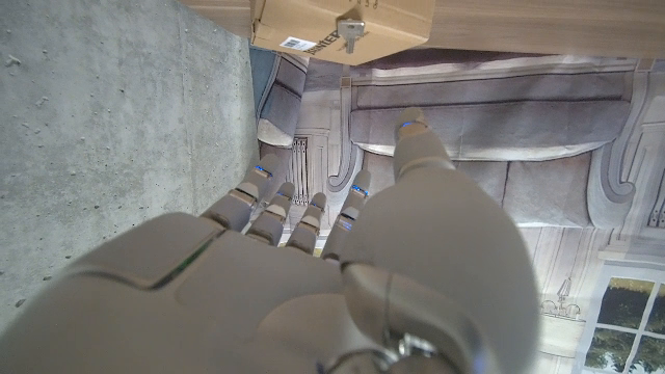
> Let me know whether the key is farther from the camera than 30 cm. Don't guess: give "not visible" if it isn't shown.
Nope.
